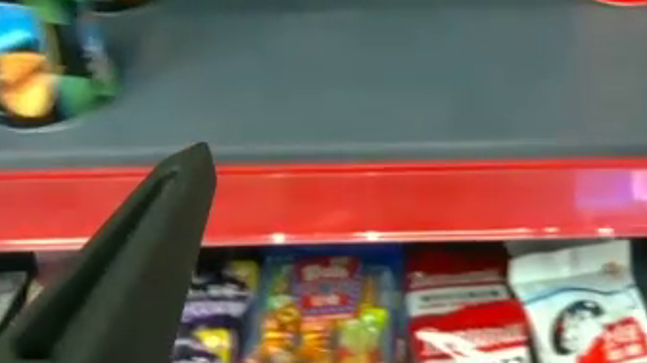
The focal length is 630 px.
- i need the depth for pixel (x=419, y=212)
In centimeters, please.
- ~30.9cm.
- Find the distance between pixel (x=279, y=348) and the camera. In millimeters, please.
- ~667mm.
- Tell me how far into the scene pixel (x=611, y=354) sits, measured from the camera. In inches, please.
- ~24.1in.
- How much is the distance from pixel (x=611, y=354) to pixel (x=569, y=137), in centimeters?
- ~40.8cm.
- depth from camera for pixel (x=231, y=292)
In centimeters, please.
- ~74.0cm.
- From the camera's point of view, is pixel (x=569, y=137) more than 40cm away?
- No.
